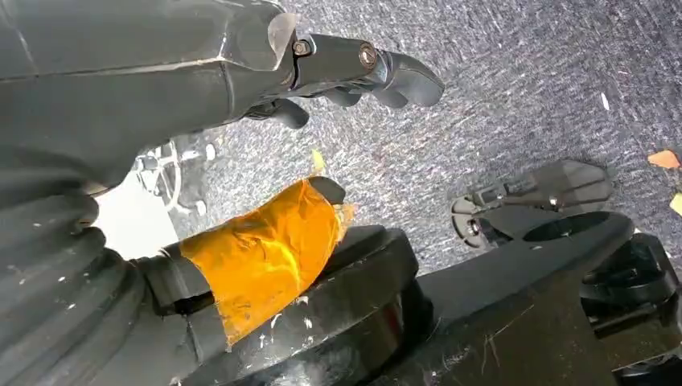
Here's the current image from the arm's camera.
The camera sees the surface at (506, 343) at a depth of 9.1 centimetres.
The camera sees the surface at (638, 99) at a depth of 30.7 centimetres.
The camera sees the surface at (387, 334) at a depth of 8.8 centimetres.
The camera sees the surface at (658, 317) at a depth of 11.0 centimetres.
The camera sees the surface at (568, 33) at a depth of 32.9 centimetres.
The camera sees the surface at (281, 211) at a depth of 7.9 centimetres.
